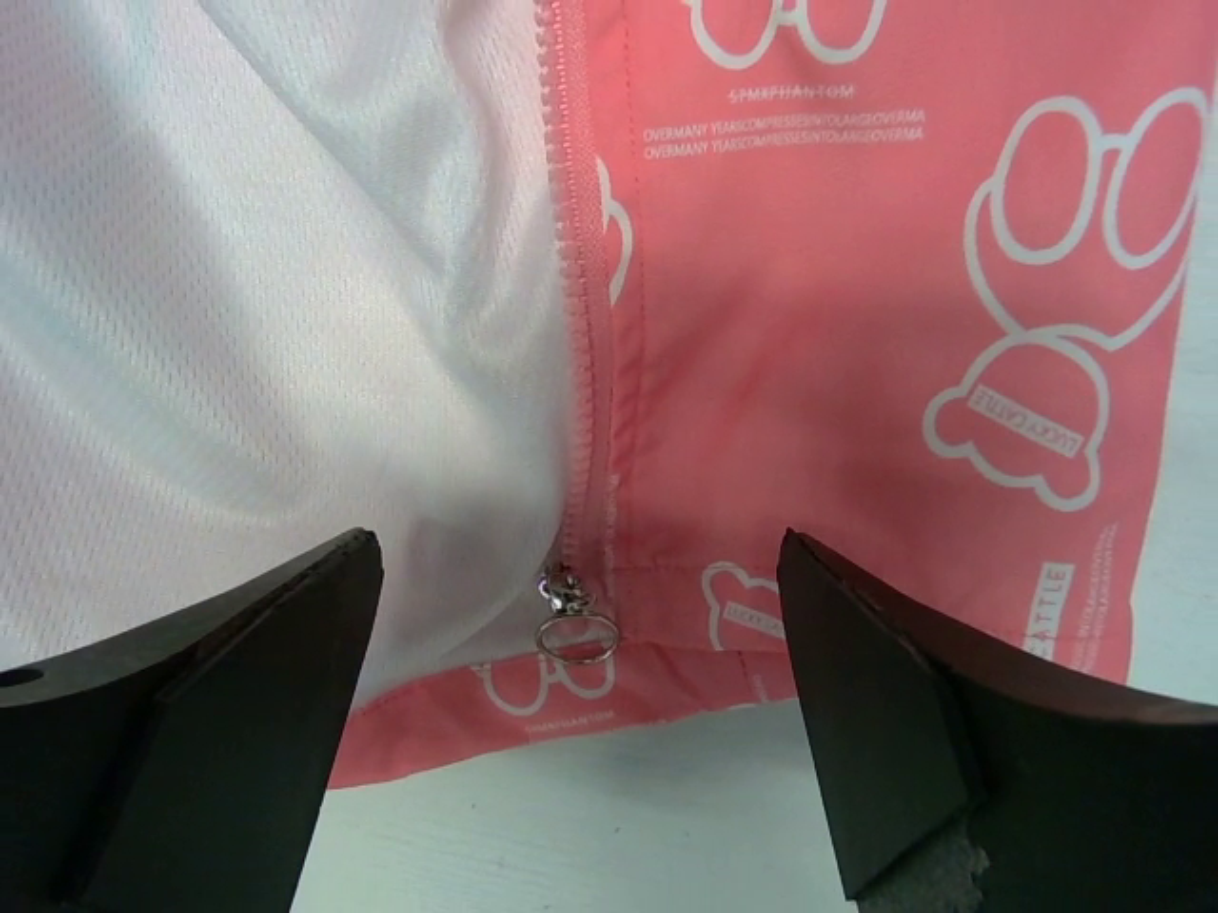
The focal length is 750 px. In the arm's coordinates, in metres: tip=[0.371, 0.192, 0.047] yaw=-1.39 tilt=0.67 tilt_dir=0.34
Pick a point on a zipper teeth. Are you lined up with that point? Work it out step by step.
Zipper teeth: at (575, 324)
Spot straight below the gripper: (588, 529)
Gap right in the picture: about -0.001 m
Gap up in the picture: about 0.045 m
Picture right, in the arm's axes = (cos(yaw), sin(yaw)) = (cos(-1.39), sin(-1.39)) = (0.180, -0.984)
Picture up, in the arm's axes = (-sin(yaw), cos(yaw)) = (0.984, 0.180)
Move = gap right * picture right + gap up * picture up = -0.001 * (0.180, -0.984) + 0.045 * (0.984, 0.180) = (0.044, 0.009) m
Goal = tip + move = (0.371, 0.192) + (0.044, 0.009) = (0.415, 0.201) m
Length of the move = sqrt(0.044^2 + 0.009^2) = 0.045 m
Lined up (within 0.02 m)? 0.045 >= 0.02, so no
